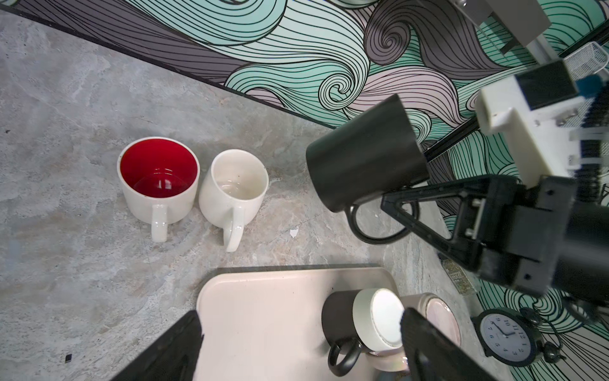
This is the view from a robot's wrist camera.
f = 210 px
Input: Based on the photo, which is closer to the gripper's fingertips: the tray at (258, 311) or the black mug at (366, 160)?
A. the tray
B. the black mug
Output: B. the black mug
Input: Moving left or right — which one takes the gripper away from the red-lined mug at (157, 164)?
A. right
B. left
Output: A. right
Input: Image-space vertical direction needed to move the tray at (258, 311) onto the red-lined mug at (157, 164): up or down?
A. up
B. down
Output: A. up
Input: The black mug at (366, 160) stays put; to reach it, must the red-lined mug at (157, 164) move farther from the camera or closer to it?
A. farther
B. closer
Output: B. closer
